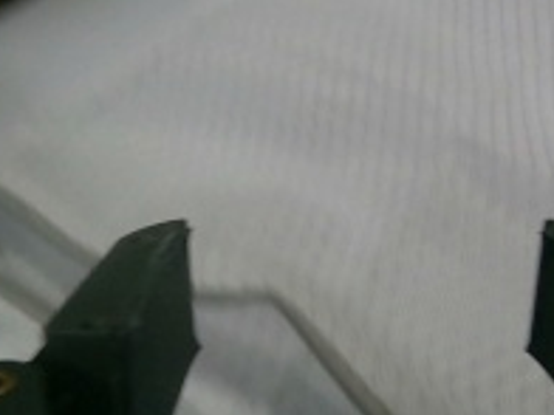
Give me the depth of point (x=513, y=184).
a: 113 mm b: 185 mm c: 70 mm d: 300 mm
b
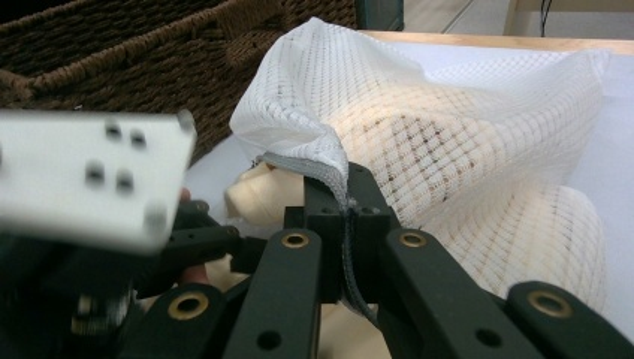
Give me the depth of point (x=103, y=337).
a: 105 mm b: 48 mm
a
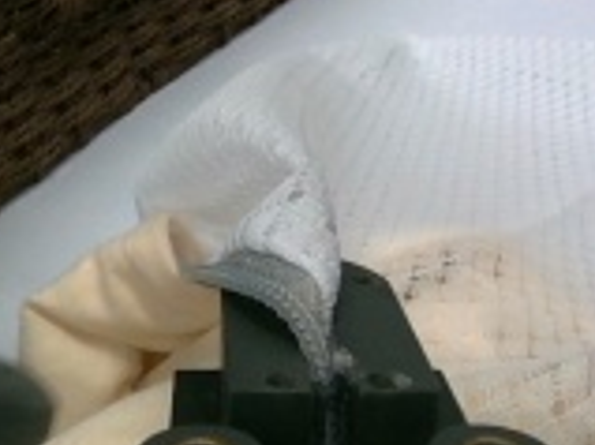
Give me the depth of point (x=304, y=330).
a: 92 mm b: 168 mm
a
